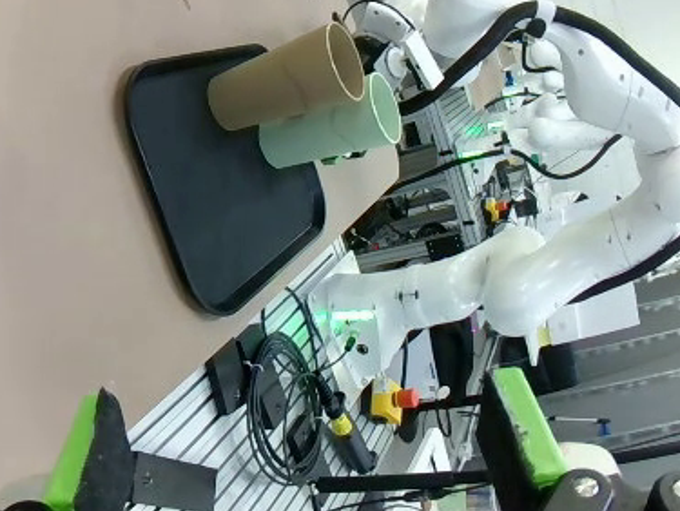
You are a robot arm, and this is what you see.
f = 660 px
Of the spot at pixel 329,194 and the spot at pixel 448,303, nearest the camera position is the spot at pixel 329,194.
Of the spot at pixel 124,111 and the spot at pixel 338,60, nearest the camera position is the spot at pixel 124,111.
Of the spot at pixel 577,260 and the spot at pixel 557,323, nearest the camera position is the spot at pixel 577,260.
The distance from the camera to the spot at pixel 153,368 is 0.553 meters.
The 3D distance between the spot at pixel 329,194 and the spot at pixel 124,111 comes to 0.421 meters.
